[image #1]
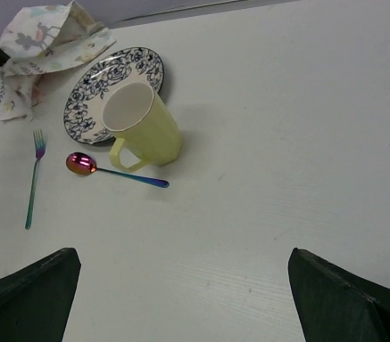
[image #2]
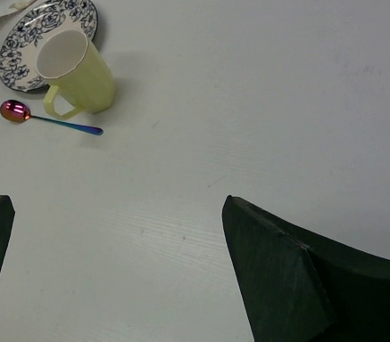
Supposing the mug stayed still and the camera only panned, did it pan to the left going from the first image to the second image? no
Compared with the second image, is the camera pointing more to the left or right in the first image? left
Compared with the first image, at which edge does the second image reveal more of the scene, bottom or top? bottom
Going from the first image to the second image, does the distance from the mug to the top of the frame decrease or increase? decrease
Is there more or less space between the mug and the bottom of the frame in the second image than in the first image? more
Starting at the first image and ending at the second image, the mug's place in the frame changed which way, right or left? left
